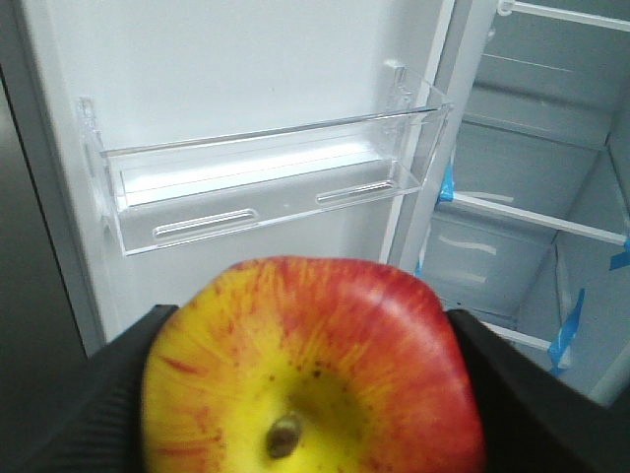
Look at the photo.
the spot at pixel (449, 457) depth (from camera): 6.1 cm.
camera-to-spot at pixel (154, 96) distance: 36.0 cm.
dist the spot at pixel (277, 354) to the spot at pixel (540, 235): 116.6 cm.
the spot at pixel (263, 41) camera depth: 37.7 cm.
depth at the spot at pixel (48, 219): 37.9 cm.
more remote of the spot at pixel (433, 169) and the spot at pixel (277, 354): The spot at pixel (433, 169).
